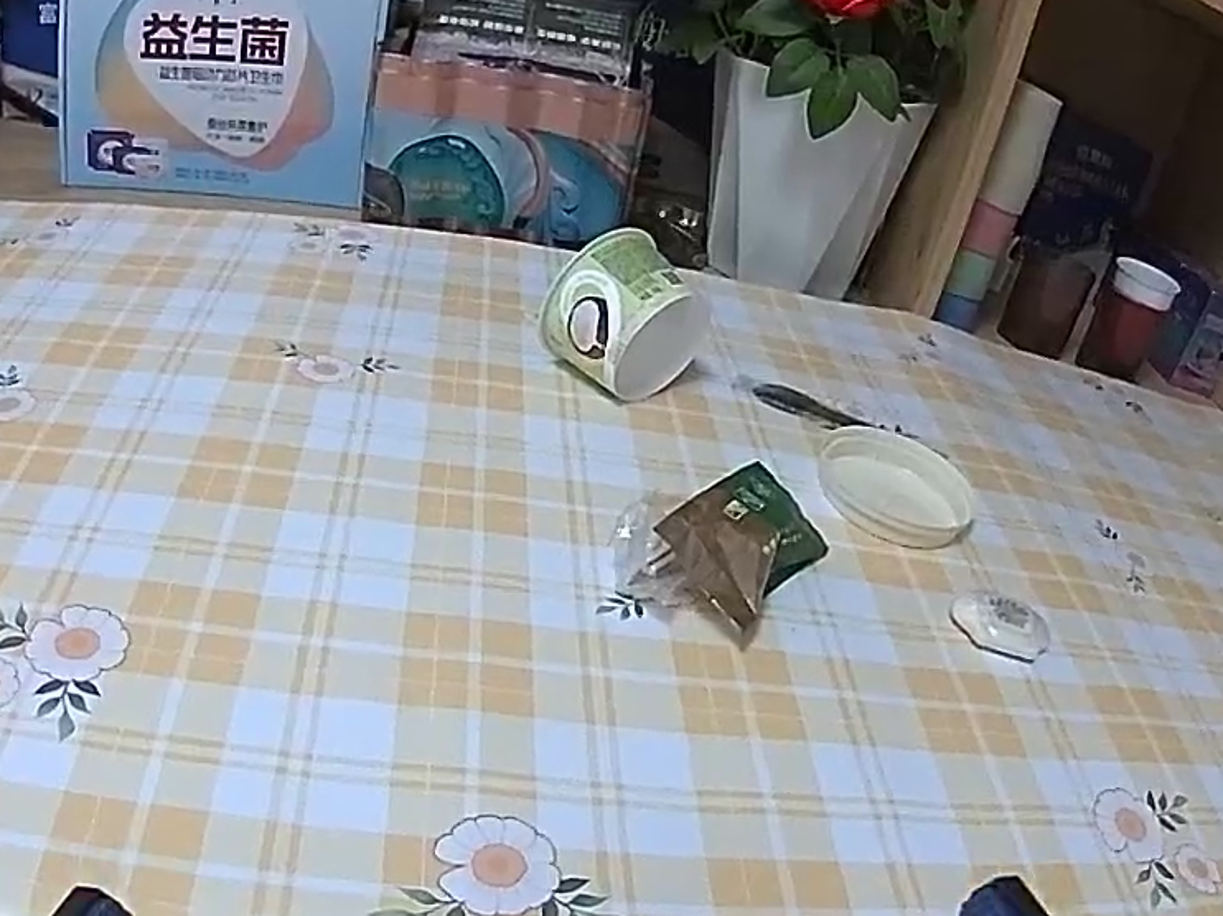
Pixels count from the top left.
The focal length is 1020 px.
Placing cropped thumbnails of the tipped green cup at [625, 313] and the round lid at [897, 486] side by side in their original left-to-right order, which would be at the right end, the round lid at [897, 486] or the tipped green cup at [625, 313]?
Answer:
the round lid
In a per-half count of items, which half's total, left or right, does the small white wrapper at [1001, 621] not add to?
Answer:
left
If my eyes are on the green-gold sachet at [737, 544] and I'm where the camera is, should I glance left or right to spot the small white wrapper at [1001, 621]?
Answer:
right
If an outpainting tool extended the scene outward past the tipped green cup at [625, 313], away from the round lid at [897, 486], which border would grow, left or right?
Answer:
left
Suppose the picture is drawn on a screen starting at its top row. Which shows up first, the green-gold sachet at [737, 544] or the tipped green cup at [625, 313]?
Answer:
the tipped green cup
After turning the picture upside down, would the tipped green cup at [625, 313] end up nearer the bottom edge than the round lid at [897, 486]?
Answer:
yes
